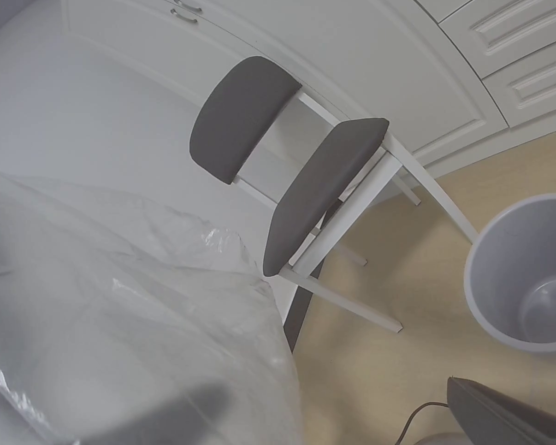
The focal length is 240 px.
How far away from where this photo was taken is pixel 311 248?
0.482 metres

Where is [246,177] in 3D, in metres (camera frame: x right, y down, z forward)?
(-0.140, -0.196, 1.074)

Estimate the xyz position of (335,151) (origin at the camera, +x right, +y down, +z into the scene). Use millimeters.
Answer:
(122, -157, 513)

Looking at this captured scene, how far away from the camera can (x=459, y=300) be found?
460 mm

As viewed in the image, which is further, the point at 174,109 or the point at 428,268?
the point at 174,109

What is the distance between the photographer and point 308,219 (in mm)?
439

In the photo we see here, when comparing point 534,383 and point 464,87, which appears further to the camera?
point 464,87

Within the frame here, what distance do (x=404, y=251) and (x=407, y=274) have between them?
3.87 inches

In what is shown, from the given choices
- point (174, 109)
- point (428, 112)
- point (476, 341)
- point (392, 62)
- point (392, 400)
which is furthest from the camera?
point (174, 109)

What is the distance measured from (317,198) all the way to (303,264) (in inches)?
5.70

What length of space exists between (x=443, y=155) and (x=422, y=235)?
294 millimetres

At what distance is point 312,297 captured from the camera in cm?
117.6

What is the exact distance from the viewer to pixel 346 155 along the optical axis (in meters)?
0.433

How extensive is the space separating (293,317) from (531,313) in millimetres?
992

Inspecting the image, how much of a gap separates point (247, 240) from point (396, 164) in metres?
0.807

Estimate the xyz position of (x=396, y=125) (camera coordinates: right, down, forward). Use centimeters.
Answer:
(37.0, -33.1, 70.4)

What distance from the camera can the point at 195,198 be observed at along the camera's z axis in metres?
1.053

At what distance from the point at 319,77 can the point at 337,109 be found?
0.410 feet

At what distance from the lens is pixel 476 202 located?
0.565m

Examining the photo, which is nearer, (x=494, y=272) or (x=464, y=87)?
(x=494, y=272)

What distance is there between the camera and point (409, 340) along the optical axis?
532 mm

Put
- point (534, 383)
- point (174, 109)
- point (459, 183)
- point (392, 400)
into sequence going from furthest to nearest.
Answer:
point (174, 109) > point (459, 183) > point (392, 400) > point (534, 383)

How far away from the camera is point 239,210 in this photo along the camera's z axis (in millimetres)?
1121
